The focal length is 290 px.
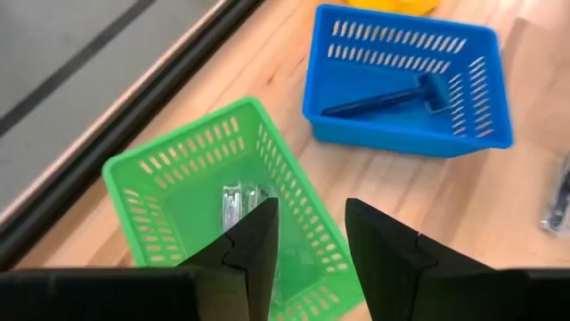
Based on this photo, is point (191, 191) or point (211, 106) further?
point (211, 106)

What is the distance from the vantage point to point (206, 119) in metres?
0.197

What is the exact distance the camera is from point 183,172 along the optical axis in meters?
0.225

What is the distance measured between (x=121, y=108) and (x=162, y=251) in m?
0.128

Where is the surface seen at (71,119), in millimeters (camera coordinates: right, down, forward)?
(-767, -156, 1016)

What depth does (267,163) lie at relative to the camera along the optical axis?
0.756 feet

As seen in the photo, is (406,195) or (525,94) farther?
(525,94)

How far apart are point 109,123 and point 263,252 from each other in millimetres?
218

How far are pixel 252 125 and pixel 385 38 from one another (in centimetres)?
14.6

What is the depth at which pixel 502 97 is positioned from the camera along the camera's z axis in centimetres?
21.5

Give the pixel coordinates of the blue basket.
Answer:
[463, 135]

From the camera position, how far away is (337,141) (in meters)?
0.250

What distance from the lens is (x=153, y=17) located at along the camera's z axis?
1184mm

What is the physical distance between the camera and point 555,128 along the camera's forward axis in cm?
27.2

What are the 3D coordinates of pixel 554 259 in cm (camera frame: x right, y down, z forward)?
(21.5, 7.8, 23.0)

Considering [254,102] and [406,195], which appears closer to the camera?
[254,102]

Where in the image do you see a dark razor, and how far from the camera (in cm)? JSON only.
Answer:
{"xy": [392, 96], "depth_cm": 26.2}

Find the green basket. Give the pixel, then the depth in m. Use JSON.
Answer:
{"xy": [214, 192], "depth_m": 0.234}

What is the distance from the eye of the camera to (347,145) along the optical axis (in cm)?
25.6

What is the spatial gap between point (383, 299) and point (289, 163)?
0.402ft
